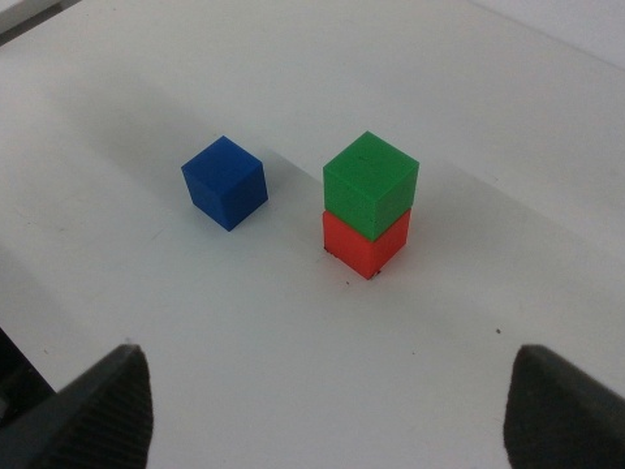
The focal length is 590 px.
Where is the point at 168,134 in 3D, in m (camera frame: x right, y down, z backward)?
(-0.143, -0.099, -0.581)

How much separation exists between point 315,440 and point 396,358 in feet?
0.279

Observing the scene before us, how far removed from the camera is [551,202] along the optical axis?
519mm

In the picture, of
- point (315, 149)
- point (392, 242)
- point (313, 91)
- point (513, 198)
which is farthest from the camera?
point (313, 91)

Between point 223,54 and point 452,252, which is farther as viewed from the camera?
point 223,54

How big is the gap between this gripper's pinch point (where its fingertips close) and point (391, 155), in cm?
31.6

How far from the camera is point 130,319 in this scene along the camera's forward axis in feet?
1.544

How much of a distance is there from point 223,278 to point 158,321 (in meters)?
0.062

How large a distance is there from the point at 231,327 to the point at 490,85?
1.179 feet

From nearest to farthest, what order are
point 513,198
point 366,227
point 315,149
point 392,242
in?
point 366,227 → point 392,242 → point 513,198 → point 315,149

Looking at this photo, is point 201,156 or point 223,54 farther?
point 223,54

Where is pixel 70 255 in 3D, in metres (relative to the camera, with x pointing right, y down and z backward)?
(-0.209, 0.019, -0.507)

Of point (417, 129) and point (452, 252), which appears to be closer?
point (452, 252)

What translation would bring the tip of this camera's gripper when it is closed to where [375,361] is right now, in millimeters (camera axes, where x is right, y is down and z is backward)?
(44, 64, -324)

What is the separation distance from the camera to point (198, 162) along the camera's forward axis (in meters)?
0.496

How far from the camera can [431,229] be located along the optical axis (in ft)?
1.663

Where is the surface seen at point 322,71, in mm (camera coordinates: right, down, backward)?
(10, -172, -622)

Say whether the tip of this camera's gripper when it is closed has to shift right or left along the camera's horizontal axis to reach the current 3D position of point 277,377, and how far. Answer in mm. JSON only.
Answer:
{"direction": "left", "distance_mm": 29}

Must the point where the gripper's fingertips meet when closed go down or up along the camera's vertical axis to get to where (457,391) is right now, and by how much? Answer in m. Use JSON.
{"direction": "down", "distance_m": 0.082}

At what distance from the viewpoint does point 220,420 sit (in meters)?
0.423

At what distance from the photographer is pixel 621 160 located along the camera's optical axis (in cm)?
54.2

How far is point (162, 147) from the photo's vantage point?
57.2cm

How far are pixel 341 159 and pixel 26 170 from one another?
1.084 ft

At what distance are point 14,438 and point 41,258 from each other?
469 millimetres

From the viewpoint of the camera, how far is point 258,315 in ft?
1.537

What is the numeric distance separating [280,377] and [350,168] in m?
0.163

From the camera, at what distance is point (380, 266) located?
485 millimetres
